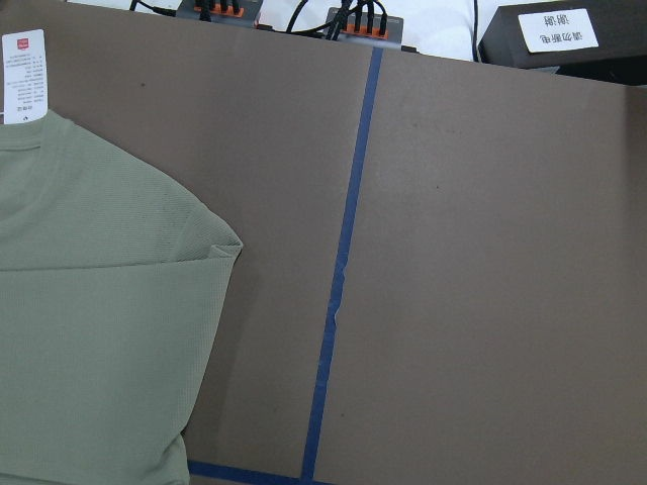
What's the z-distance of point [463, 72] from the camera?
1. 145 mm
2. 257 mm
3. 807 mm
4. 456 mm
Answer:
4
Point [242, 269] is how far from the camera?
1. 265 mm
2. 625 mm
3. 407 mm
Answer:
3
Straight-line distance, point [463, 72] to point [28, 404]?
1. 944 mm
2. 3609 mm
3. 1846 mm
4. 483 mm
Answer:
4
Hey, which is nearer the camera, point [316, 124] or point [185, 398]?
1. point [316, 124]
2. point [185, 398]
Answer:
2
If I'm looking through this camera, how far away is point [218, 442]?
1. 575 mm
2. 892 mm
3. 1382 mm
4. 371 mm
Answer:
4
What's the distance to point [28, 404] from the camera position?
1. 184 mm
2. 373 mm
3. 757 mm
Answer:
2
